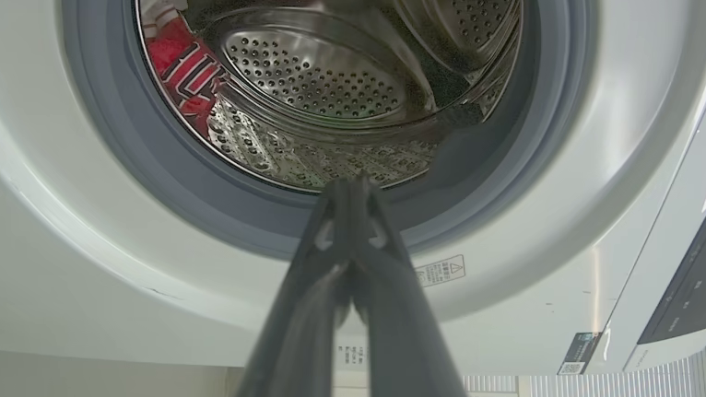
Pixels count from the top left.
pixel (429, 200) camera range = 38.8 centimetres
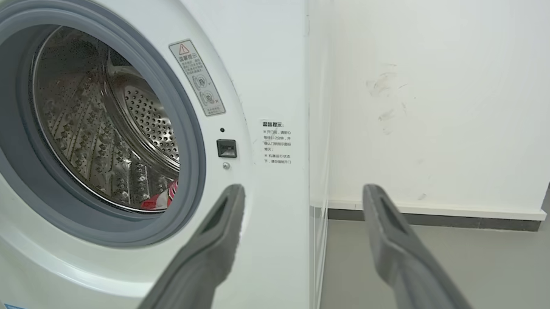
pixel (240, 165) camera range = 36.3 centimetres
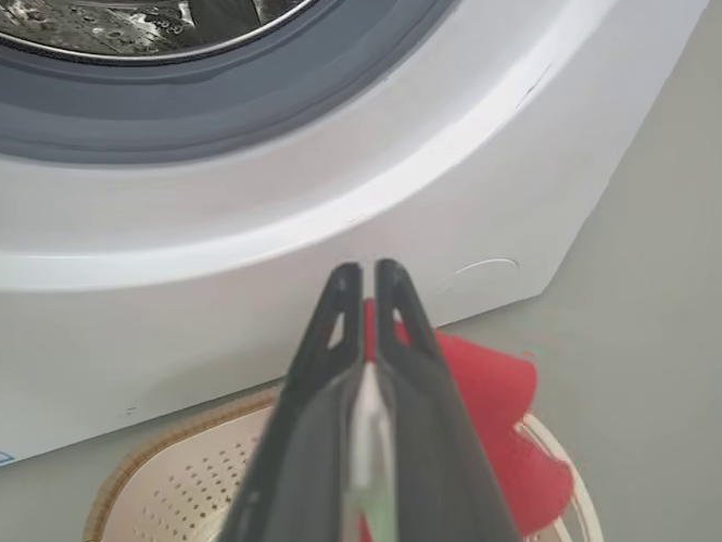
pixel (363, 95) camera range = 30.2 centimetres
